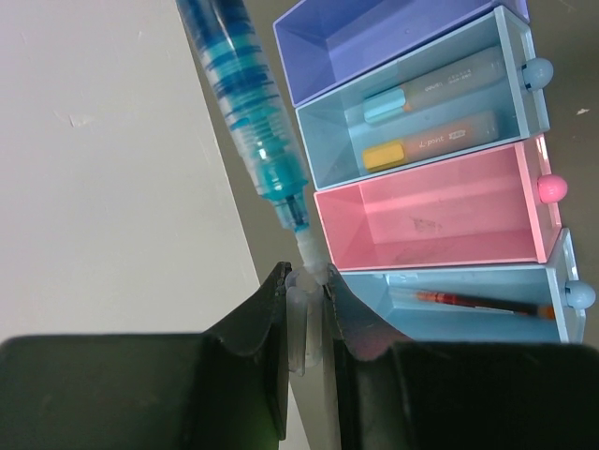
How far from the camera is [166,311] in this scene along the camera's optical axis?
1.417 ft

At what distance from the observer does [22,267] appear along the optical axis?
34.0 cm

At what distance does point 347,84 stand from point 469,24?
9.2 centimetres

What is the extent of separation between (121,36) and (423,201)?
40.2cm

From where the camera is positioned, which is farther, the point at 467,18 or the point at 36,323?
the point at 36,323

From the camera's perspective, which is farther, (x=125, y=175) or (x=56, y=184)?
(x=125, y=175)

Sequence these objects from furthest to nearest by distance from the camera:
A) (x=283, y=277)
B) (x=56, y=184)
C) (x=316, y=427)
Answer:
(x=316, y=427), (x=56, y=184), (x=283, y=277)

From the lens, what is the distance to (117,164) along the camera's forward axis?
41.4 centimetres

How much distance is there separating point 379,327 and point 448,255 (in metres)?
0.22

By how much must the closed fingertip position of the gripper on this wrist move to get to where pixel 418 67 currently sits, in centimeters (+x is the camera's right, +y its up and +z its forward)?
(8.5, 13.7, 12.4)

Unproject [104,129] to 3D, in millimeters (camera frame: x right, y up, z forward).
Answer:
(-226, 108, 409)

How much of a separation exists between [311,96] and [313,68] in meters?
0.05

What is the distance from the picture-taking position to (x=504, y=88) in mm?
267

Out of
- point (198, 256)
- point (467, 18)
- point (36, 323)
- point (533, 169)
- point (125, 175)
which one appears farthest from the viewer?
point (198, 256)

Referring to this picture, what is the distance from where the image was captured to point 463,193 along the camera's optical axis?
1.010 ft

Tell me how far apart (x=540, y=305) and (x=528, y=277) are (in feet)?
0.08

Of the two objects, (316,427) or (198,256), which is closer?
(198,256)

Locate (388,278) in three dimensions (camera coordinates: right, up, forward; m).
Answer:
(0.087, -0.055, 0.379)

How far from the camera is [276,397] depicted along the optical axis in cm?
7.4

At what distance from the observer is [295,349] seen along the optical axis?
4.69 inches

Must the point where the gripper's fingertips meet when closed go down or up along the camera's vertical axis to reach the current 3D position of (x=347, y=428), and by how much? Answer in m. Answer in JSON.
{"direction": "down", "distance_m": 0.018}

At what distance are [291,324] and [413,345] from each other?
86 mm

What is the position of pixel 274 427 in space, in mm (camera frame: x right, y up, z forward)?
(-6, -41, 74)

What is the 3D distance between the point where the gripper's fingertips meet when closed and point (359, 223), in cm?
22.5

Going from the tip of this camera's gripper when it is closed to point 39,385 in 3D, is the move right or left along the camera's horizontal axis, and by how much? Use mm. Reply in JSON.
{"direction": "left", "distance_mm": 24}

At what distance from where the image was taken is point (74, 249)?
1.221 feet

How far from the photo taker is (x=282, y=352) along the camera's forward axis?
0.09 meters
